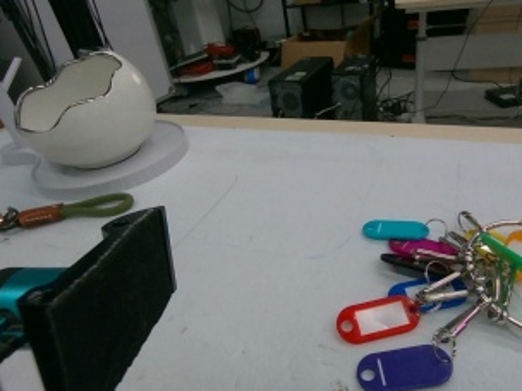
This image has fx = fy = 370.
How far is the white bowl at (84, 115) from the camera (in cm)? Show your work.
Actual size ≈ 12.4 cm
Opposite edges: (37, 151), (142, 78)
Apparent size = √((142 - 37)² + (151 - 78)²) = 128 px
Distance from the camera = focal length × actual size / apparent size = 370 × 12.4 / 128 = 35.8 cm
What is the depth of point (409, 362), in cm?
18.6
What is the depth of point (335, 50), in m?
2.33
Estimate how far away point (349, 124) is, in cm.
48.5
